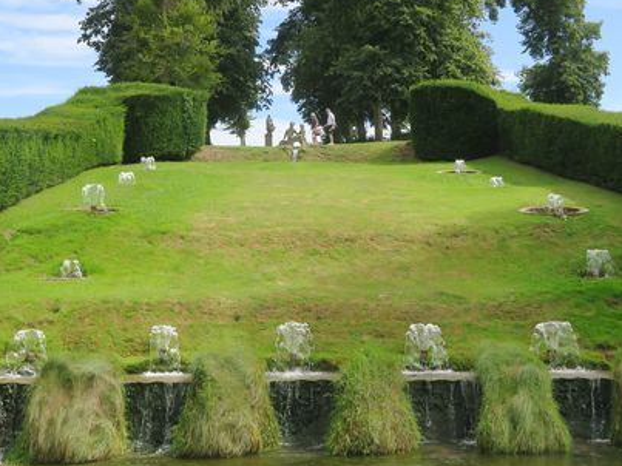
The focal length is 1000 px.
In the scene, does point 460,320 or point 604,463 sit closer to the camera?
point 604,463

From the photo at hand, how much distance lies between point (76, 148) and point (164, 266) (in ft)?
36.8

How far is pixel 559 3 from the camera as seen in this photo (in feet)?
186

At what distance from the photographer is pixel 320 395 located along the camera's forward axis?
14471mm

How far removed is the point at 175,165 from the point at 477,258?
52.0 ft

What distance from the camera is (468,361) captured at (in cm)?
1549

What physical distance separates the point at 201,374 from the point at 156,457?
1.28m

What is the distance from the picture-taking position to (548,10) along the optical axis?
57.2 meters

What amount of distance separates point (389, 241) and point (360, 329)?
4839mm

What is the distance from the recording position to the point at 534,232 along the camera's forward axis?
2165 cm

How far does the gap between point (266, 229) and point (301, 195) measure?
4.42 meters

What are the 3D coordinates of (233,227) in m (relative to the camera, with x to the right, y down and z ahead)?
(-1.73, -0.12, 22.38)

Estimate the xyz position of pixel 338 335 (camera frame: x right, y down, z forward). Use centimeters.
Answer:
(46, 170, 1661)

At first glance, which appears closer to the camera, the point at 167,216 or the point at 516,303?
the point at 516,303

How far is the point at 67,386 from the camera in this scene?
1381cm

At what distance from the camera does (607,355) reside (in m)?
15.9

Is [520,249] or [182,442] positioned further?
[520,249]

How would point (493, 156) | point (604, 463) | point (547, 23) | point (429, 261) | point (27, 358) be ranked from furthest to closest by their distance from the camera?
point (547, 23) > point (493, 156) > point (429, 261) > point (27, 358) > point (604, 463)

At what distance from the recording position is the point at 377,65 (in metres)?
45.9

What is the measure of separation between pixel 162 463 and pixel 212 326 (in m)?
4.17

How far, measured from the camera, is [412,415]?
1405 centimetres

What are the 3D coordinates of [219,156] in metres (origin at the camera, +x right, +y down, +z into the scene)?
(-3.51, -2.94, 38.35)

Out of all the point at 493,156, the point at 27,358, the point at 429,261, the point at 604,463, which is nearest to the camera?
the point at 604,463
